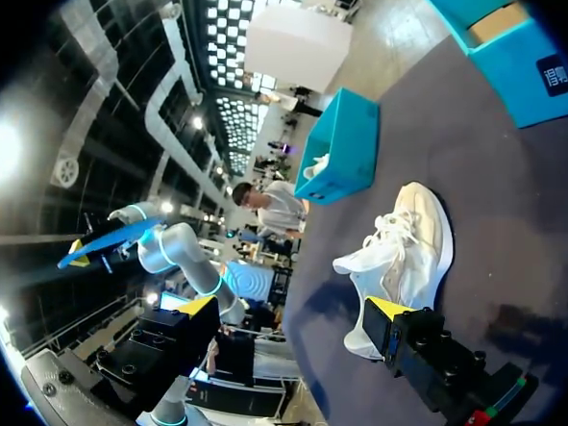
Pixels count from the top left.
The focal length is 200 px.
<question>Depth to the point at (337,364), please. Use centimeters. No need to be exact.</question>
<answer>39 centimeters.</answer>
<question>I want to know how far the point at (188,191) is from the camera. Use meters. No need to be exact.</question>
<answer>7.10 meters.</answer>
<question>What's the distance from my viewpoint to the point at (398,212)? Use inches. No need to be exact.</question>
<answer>10 inches.</answer>
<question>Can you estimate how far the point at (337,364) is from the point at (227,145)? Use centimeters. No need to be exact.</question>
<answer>820 centimeters.</answer>
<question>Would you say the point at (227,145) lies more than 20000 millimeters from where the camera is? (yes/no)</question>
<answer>No.</answer>
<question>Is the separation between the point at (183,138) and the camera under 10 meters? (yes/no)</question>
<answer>Yes.</answer>
